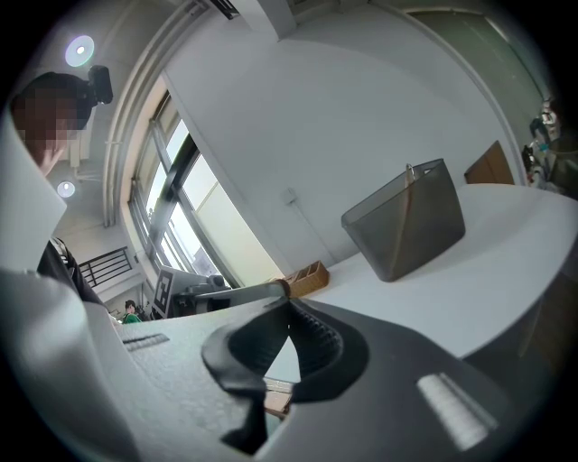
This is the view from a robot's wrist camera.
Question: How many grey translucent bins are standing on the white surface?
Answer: There is one grey translucent bin on the white surface.

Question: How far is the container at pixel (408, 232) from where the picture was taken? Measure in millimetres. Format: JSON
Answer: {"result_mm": 303}

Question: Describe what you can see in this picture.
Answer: A fisheye view past a dark gripper shows a white table holding a grey bin and a brown basket-like box, with tall windows, a pale wall and a person with a blurred face at the left.

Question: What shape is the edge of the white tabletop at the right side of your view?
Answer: Curved and rounded

